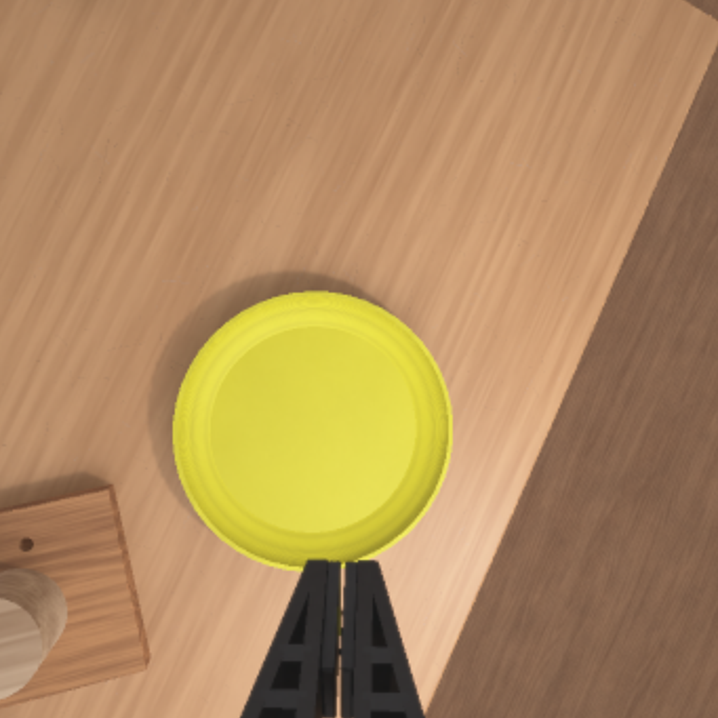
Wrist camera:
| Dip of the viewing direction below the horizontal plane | 81° |
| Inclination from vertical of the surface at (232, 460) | 90° |
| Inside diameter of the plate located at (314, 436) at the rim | 0.15 metres |
